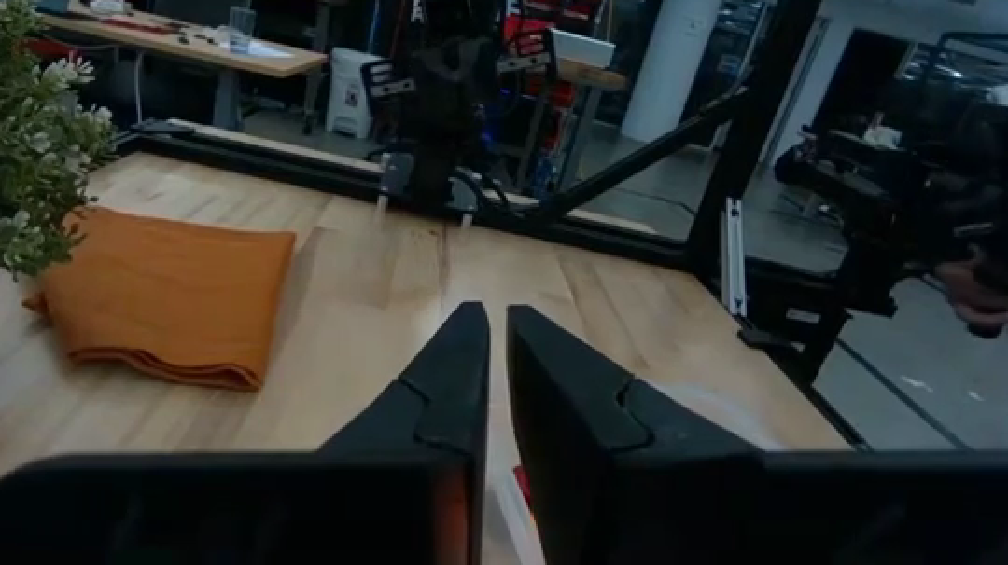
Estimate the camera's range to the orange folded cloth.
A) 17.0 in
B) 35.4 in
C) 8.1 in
A
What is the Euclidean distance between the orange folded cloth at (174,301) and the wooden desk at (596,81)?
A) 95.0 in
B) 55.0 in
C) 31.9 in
A
